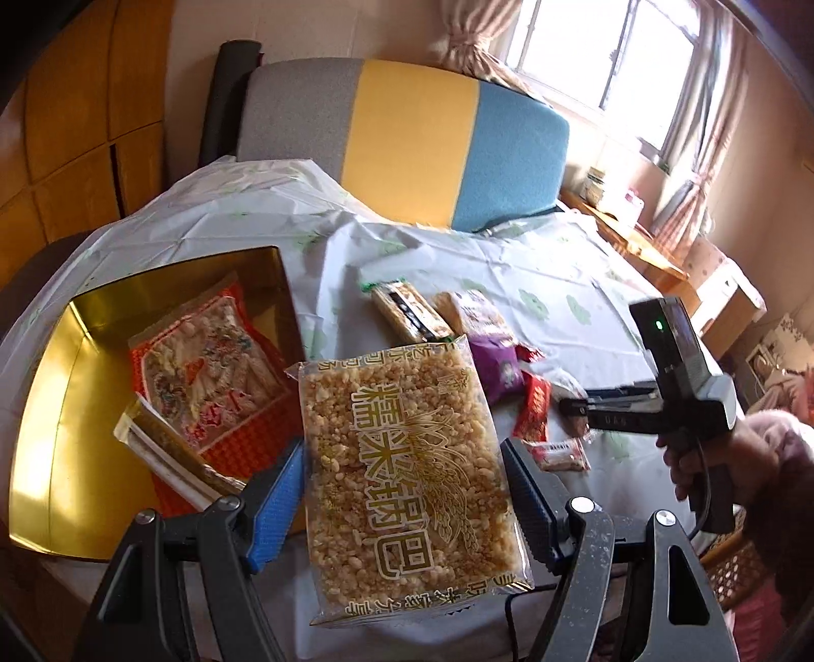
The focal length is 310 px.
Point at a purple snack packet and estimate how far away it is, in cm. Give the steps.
Position in the image: (496, 359)
Edges: (489, 337), (504, 395)
Apparent size = √((504 − 489)² + (395 − 337)²) = 60 px
Actual size ≈ 5.5 cm
Distance = focal length × actual size / apparent size = 310 × 5.5 / 60 = 28.4 cm
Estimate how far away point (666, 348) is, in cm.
16.7
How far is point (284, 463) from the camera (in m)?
0.091
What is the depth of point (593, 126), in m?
0.957
